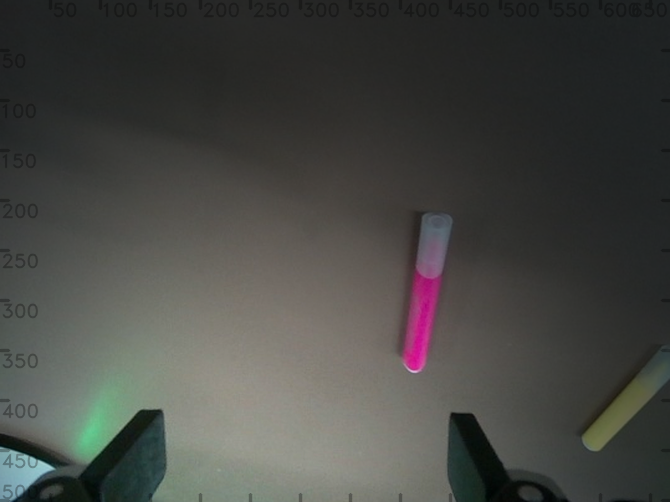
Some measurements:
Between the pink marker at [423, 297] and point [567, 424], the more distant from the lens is point [567, 424].
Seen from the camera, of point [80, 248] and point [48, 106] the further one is point [80, 248].
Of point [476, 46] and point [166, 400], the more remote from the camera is point [166, 400].
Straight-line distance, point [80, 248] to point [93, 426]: 244 millimetres.
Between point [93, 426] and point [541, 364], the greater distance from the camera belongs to point [93, 426].
